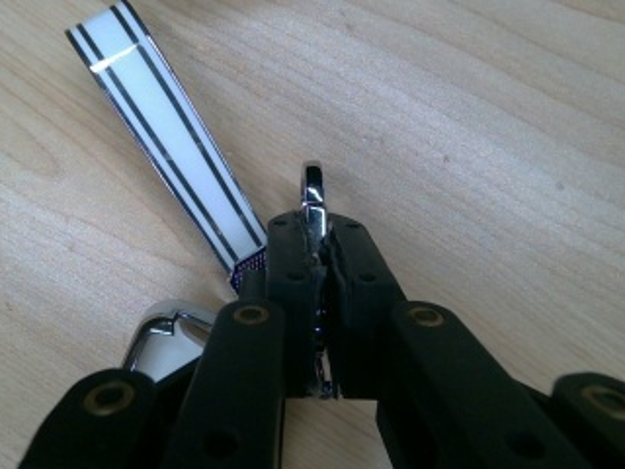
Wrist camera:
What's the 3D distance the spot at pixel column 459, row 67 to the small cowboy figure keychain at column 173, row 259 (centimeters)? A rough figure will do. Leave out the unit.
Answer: Small cowboy figure keychain not visible.
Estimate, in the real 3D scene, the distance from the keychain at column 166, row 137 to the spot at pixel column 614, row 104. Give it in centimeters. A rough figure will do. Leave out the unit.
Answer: 12
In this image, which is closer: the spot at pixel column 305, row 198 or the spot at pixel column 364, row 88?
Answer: spot at pixel column 305, row 198
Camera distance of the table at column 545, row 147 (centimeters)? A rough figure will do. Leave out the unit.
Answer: 12
